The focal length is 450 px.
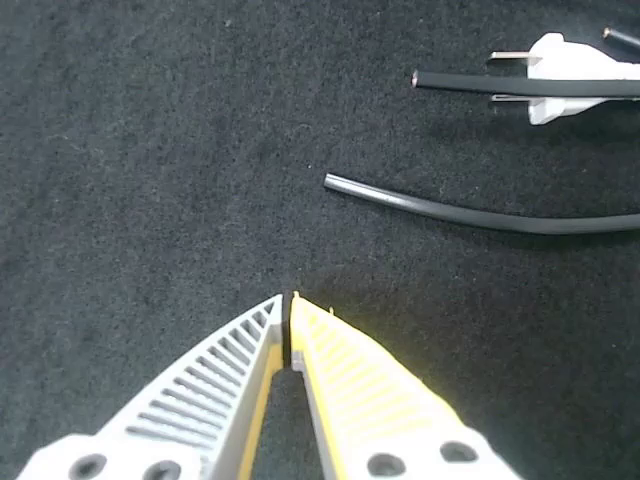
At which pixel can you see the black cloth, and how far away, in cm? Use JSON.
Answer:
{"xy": [151, 151], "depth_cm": 14.8}

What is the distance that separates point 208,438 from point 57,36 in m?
0.144

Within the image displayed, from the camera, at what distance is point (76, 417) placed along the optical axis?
5.48 inches

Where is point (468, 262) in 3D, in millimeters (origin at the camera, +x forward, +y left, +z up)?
(140, -49, -8)

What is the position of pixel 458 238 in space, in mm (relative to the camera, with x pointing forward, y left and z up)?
(141, -46, -1)

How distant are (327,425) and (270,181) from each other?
81mm

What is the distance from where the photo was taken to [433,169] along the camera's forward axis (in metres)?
0.144

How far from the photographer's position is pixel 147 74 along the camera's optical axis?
15.1 cm

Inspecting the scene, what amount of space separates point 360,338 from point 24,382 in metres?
0.108

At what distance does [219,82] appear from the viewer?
0.492 ft

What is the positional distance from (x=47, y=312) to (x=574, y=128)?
17.5cm

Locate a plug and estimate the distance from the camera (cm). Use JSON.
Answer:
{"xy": [565, 62], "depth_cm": 13.4}

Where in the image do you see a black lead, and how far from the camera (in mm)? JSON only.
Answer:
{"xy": [520, 85], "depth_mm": 135}

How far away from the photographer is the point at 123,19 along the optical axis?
154 millimetres

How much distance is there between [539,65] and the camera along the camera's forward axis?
0.138 meters

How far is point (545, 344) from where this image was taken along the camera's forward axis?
0.136 metres

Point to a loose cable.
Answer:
(469, 212)

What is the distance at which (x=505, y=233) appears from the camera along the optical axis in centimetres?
14.0
